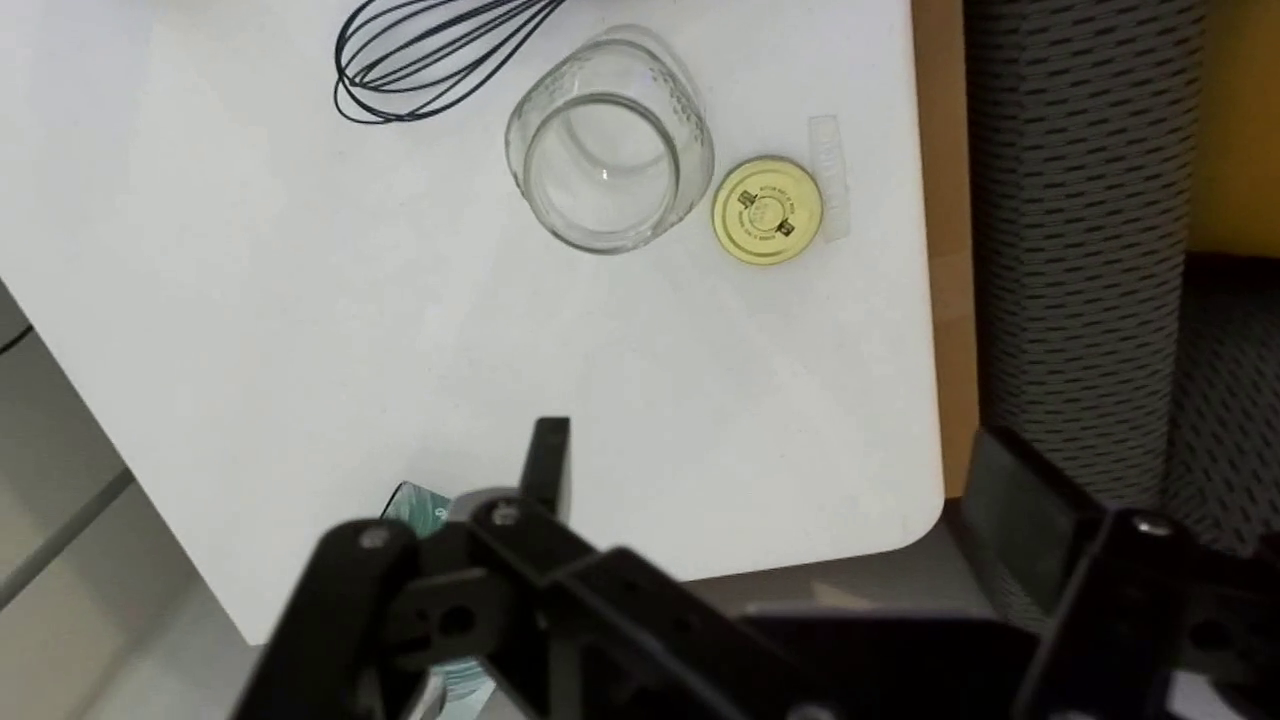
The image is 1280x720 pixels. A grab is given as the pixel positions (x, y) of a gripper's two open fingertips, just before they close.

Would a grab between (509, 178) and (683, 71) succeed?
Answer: Yes

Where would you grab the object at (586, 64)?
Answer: [[561, 56], [680, 231]]

